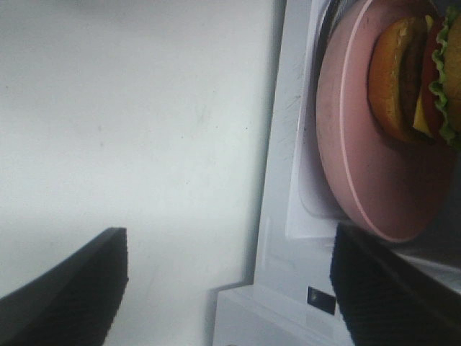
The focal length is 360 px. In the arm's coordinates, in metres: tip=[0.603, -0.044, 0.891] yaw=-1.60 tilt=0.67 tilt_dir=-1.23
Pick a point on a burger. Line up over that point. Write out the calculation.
Burger: at (411, 80)
Spot straight below the gripper: (97, 184)
Gap right in the image: about 0.212 m
Gap up in the image: about 0.070 m
Image right, in the arm's axes = (cos(yaw), sin(yaw)) = (cos(-1.60), sin(-1.60)) = (-0.029, -1.000)
Image up, in the arm's axes = (-sin(yaw), cos(yaw)) = (1.000, -0.029)
Move = gap right * image right + gap up * image up = 0.212 * (-0.029, -1.000) + 0.070 * (1.000, -0.029) = (0.064, -0.214) m
New position = tip + move = (0.603, -0.044) + (0.064, -0.214) = (0.667, -0.258) m
Length of the move = sqrt(0.064^2 + (-0.214)^2) = 0.223 m
Lined up before the move (within 0.02 m)? 0.223 >= 0.02, so no
